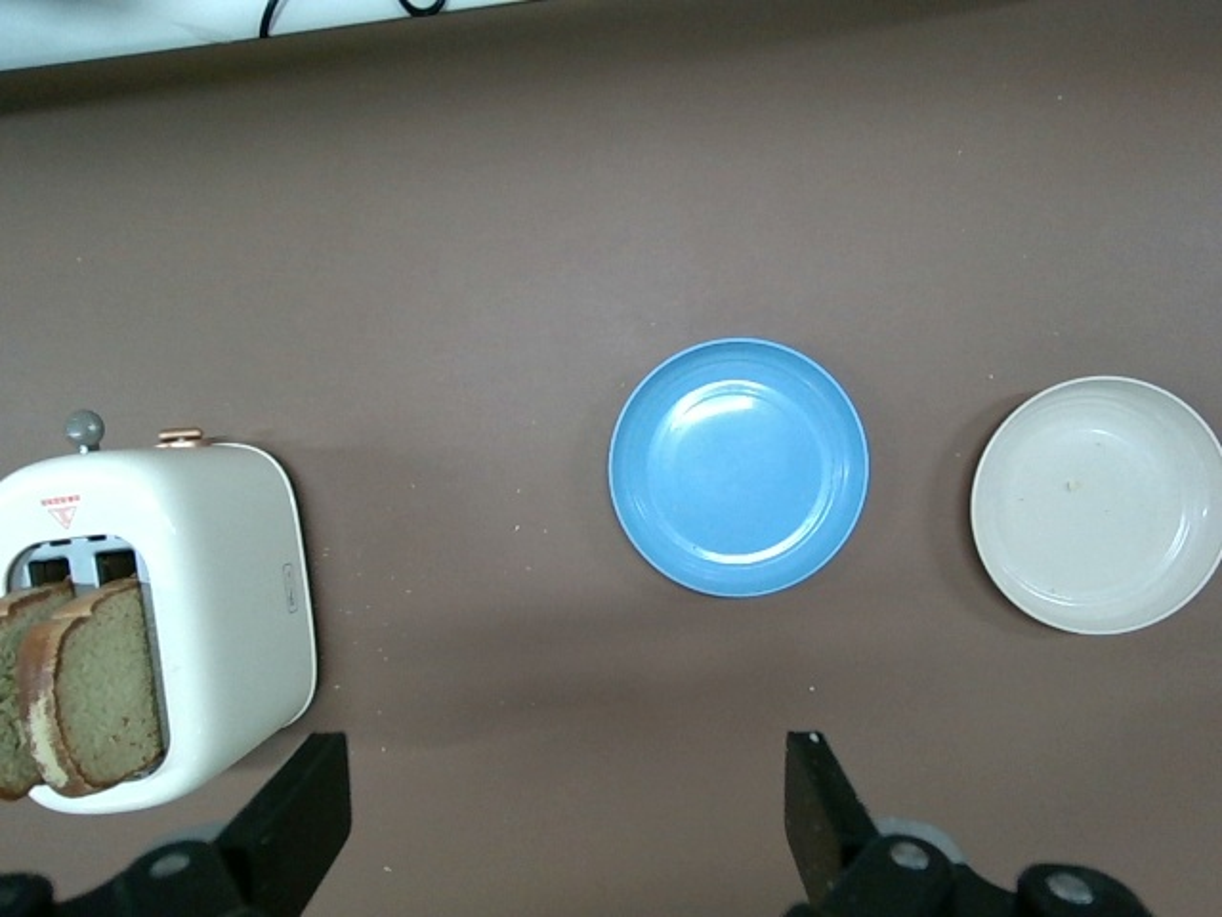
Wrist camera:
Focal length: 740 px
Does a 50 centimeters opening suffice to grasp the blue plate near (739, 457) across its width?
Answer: Yes.
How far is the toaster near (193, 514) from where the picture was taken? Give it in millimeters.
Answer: Approx. 459 millimeters.
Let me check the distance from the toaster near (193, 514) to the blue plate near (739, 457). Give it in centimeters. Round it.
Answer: Approx. 38 centimeters.
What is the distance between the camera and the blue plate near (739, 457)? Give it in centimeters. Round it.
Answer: Approx. 58 centimeters.
